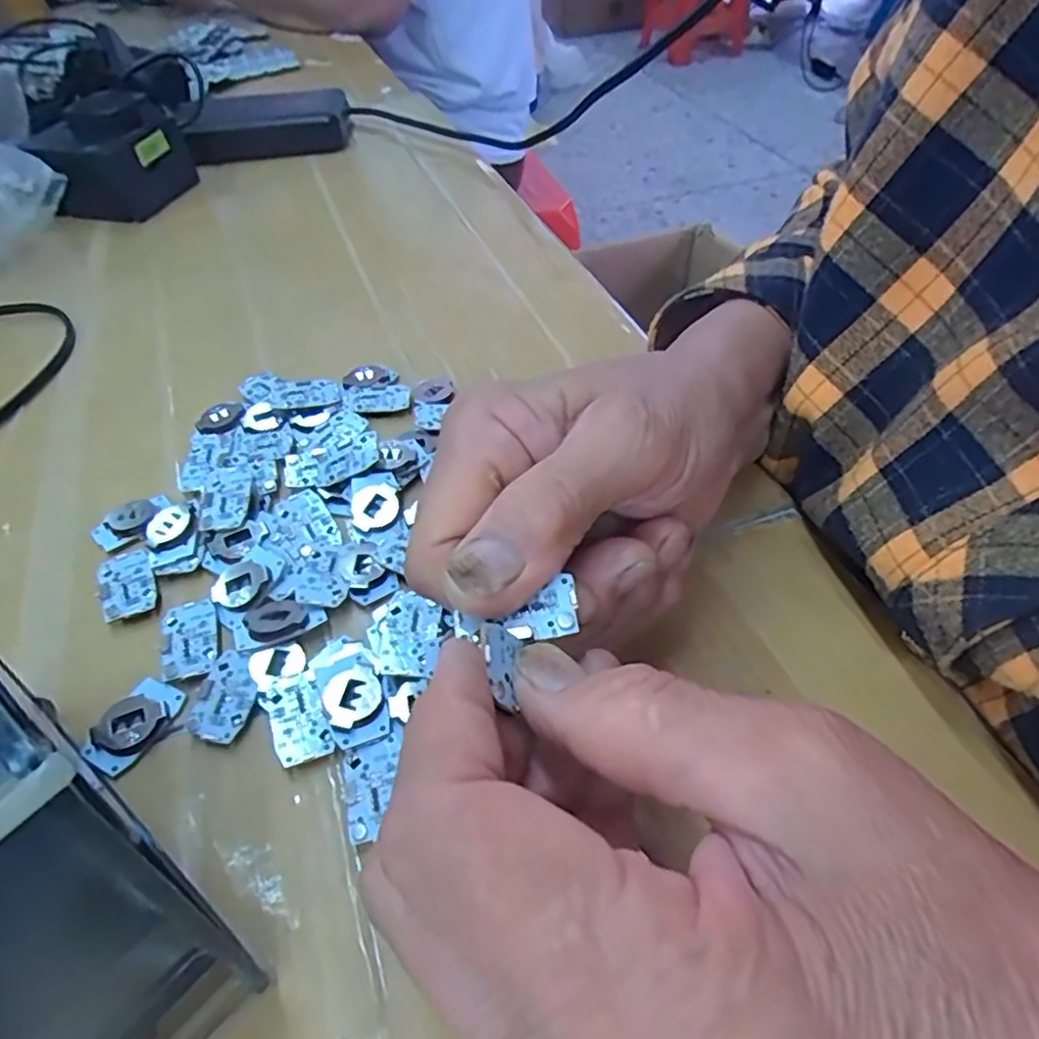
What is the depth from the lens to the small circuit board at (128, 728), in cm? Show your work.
Edges: (168, 683), (94, 766)
Actual size parallel to the image plane ≈ 3.5 cm
Size in the image = √((168 - 94)² + (766 - 683)²) = 111 px
Focal length ≈ 680 px
Depth = focal length × actual size / size in the image = 680 × 3.5 / 111 = 21.4 cm
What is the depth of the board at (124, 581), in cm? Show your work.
Edges: (118, 554), (136, 617)
Actual size parallel to the image plane ≈ 2.4 cm
Size in the image = √((136 - 118)² + (617 - 554)²) = 66 px
Depth = focal length × actual size / size in the image = 680 × 2.4 / 66 = 24.7 cm
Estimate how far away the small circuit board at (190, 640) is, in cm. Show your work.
Edges: (190, 602), (190, 679)
Actual size parallel to the image plane ≈ 2.6 cm
Size in the image = 679 - 602 = 77 px
Depth = focal length × actual size / size in the image = 680 × 2.6 / 77 = 23.0 cm
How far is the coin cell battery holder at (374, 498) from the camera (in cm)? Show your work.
Edges: (374, 472), (374, 531)
Actual size parallel to the image plane ≈ 2.3 cm
Size in the image = 531 - 472 = 59 px
Depth = focal length × actual size / size in the image = 680 × 2.3 / 59 = 26.5 cm
